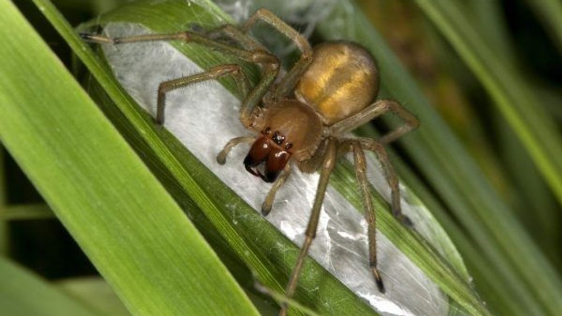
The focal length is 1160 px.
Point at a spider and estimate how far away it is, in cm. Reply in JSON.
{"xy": [299, 115], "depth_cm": 9.6}
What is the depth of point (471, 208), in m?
0.103
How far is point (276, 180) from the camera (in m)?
0.090
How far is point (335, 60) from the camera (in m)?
0.098
